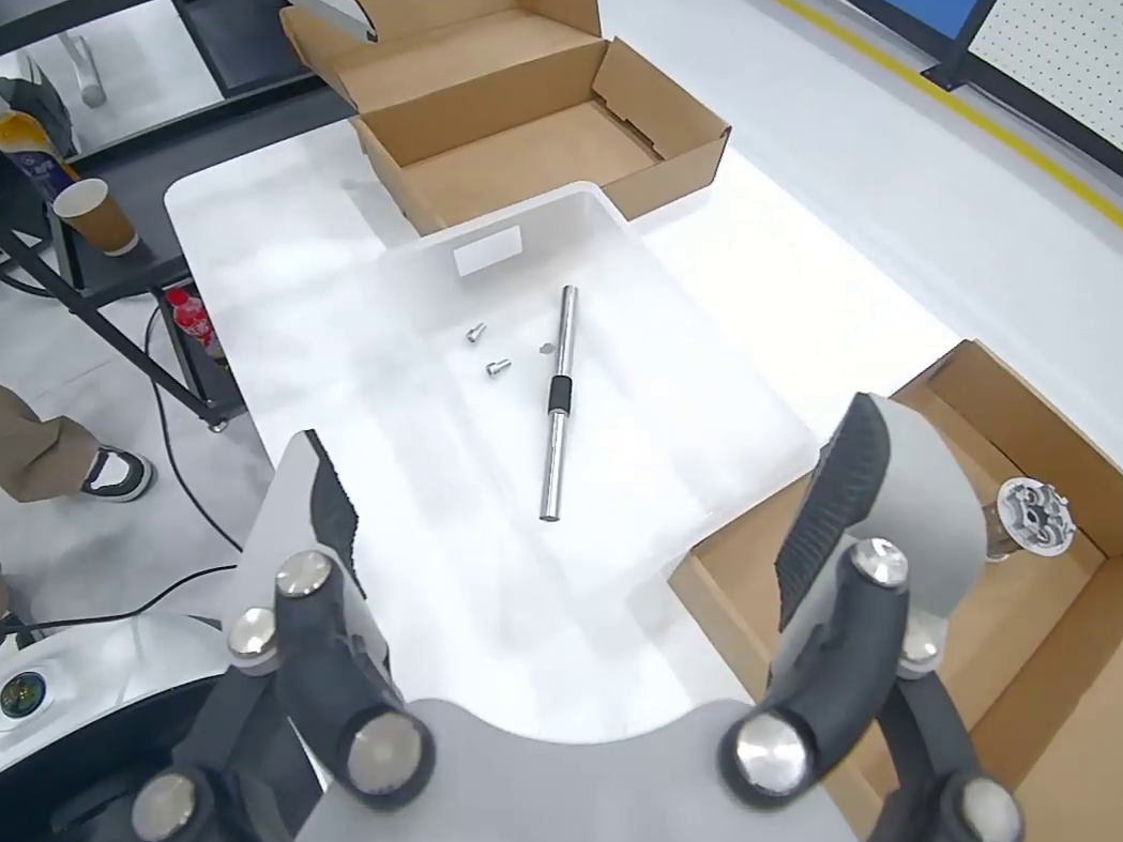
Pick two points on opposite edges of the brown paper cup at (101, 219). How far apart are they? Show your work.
Physical span ≈ 11.9 cm
Opposite edges: (68, 186), (132, 250)
Span in the image = √((132 - 68)² + (250 - 186)²) = 91 px
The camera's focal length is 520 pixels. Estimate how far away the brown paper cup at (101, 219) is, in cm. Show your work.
Distance from the camera = focal length × physical span / span in the image = 520 × 11.9 / 91 = 68.0 cm
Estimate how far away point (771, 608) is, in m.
0.367
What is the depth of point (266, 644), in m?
0.076
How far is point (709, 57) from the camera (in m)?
1.680
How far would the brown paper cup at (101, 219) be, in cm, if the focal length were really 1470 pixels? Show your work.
Distance from the camera = focal length × physical span / span in the image = 1470 × 11.9 / 91 = 192.2 cm
